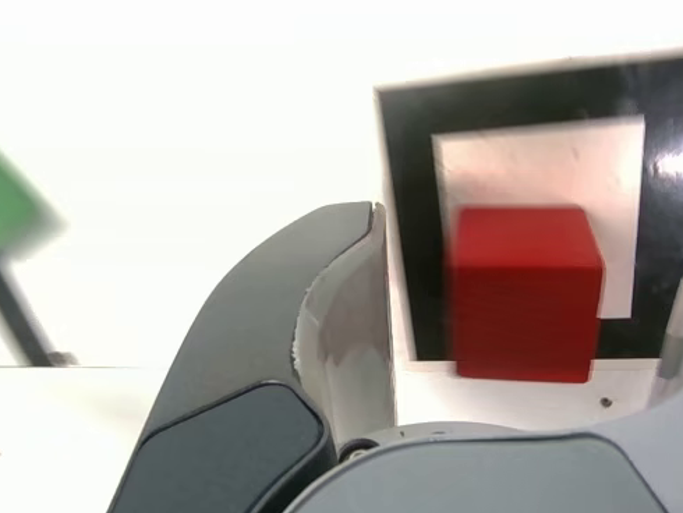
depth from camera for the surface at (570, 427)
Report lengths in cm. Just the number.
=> 21.3
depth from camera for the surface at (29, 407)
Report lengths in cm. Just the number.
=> 28.6
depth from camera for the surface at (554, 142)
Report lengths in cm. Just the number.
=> 16.3
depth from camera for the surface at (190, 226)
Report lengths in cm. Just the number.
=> 20.9
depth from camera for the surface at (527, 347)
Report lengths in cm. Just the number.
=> 15.4
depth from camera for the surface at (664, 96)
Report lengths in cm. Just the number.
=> 14.9
